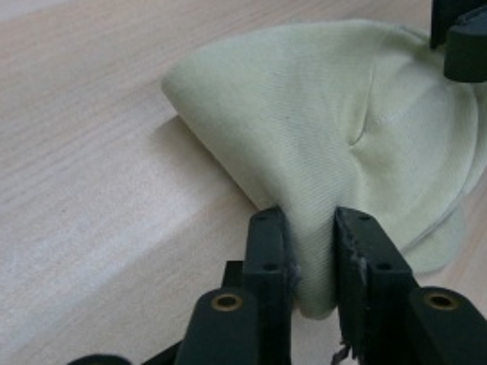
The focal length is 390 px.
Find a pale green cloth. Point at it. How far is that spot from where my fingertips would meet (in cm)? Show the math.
Where the fingertips would meet: pixel (313, 234), depth ≈ 11.2 cm
Pale green cloth: pixel (322, 106), depth ≈ 10.7 cm
Ahead = object depth - fingertip depth = 10.7 - 11.2 = -0.5 cm
Right of the fingertips ≈ 0.2 cm
Down from the fingertips ≈ -3.5 cm
Distance = sqrt(ahead^2 + right^2 + down^2) = sqrt((-0.5)^2 + 0.2^2 + (-3.5)^2) = 3.5 cm
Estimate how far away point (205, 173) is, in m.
0.121
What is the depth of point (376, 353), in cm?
7.1
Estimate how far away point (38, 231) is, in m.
0.097
